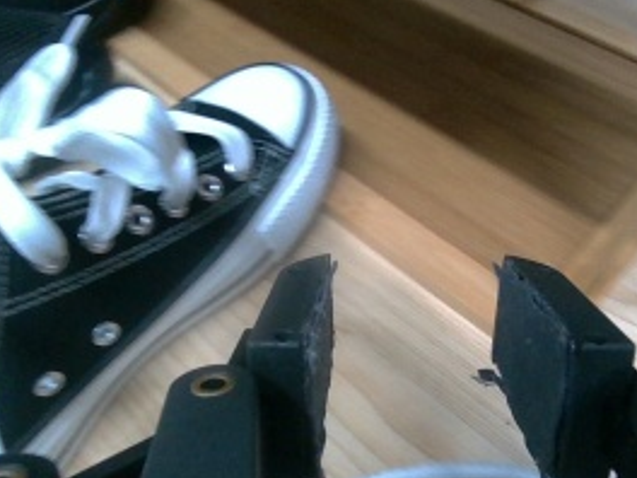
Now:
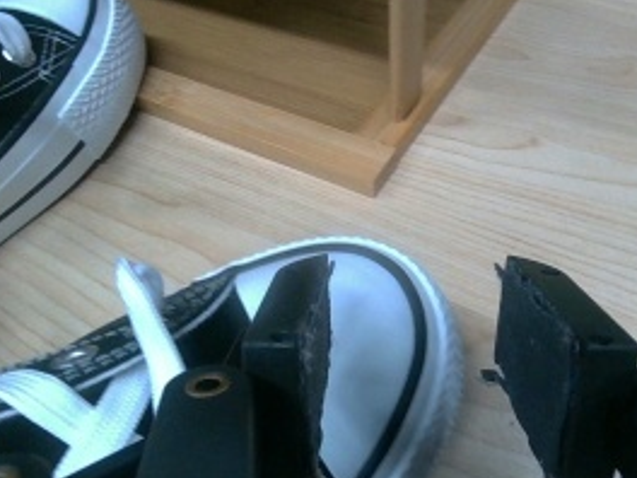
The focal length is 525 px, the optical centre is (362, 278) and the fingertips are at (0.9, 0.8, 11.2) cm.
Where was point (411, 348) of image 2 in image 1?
out of view
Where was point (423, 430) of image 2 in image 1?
out of view
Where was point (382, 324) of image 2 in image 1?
out of view
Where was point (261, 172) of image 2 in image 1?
[432, 314]
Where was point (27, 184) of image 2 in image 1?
[218, 288]
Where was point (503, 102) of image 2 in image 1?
out of view
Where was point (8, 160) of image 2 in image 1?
[211, 271]
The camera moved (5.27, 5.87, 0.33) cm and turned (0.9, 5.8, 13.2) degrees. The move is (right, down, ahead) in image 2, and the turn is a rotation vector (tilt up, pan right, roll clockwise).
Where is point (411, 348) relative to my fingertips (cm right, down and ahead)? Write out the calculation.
In image 1: out of view, so can't triangulate
Depth by eye: about 12.3 cm
Right of the camera = (x - centre x) * depth / focal length = (411 - 362) * 12.3 / 525 = 1.1 cm
Down from the camera = (y - centre y) * depth / focal length = (348 - 278) * 12.3 / 525 = 1.6 cm
From the fingertips = (right, down, depth) - fingertips = (1.1, 1.6, 12.3) - (0.9, 0.8, 11.2) = (0.2, 0.8, 1.1) cm
Between the fingers? maybe
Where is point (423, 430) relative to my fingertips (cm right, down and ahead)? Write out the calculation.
In image 1: out of view, so can't triangulate
Depth by eye: about 11.9 cm
Right of the camera = (x - centre x) * depth / focal length = (423 - 362) * 11.9 / 525 = 1.4 cm
Down from the camera = (y - centre y) * depth / focal length = (430 - 278) * 11.9 / 525 = 3.4 cm
From the fingertips = (right, down, depth) - fingertips = (1.4, 3.4, 11.9) - (0.9, 0.8, 11.2) = (0.5, 2.6, 0.7) cm
Between the fingers? no
